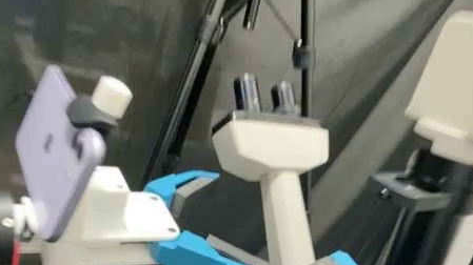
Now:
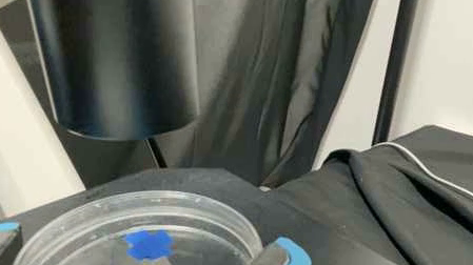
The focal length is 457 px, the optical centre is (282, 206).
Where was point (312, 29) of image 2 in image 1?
hidden
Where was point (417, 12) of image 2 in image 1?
out of view
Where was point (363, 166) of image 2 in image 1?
out of view
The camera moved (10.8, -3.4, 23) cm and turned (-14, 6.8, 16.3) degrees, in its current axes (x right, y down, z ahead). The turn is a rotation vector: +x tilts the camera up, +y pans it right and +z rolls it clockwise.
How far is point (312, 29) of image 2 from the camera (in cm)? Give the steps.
In image 1: hidden, so can't triangulate
Depth by eye ≈ 117.3 cm
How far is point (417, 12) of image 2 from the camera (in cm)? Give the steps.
In image 1: out of view, so can't triangulate
Depth by eye ≈ 98.4 cm
